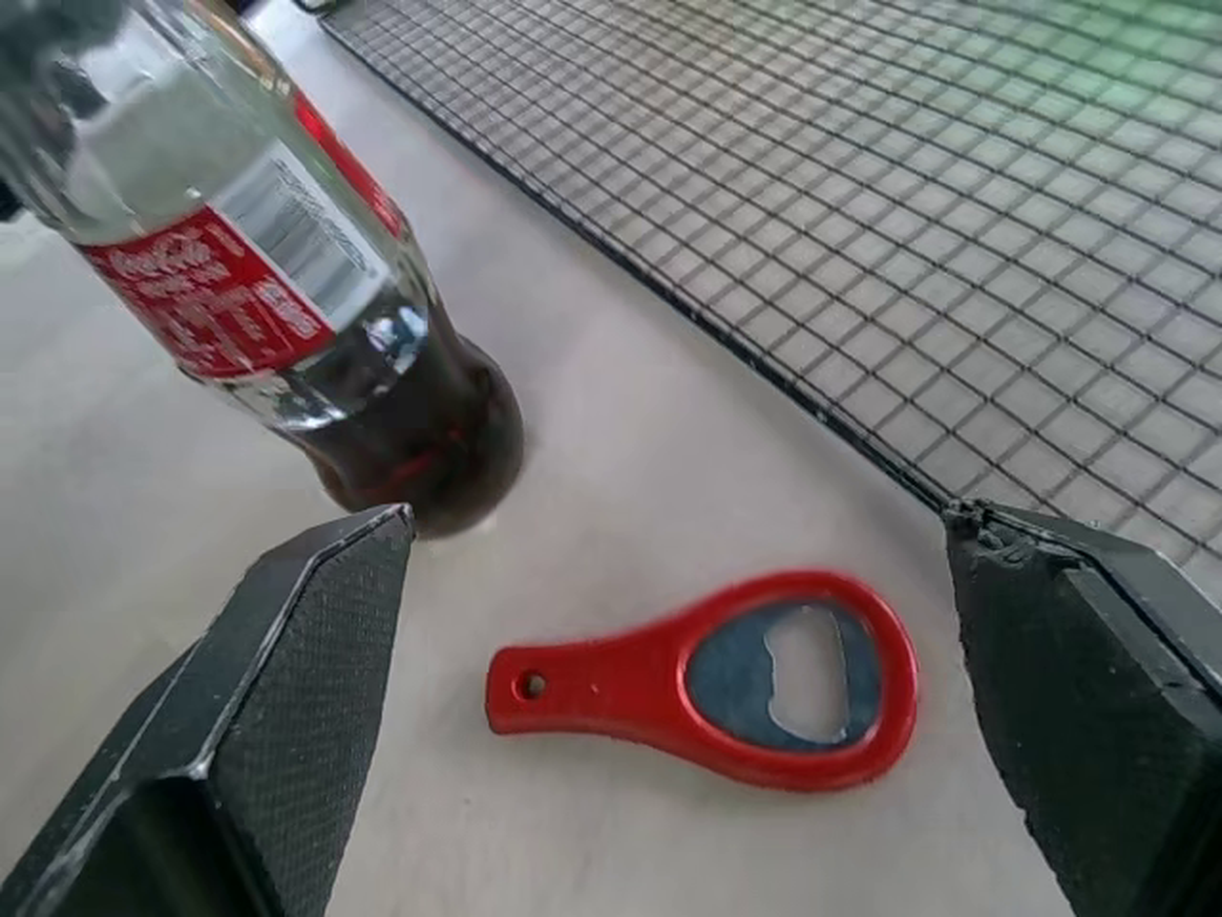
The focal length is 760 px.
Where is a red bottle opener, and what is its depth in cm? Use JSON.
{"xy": [680, 686], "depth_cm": 15.8}
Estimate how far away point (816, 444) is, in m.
0.185
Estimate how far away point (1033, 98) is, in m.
0.224
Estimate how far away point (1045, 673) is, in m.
0.075
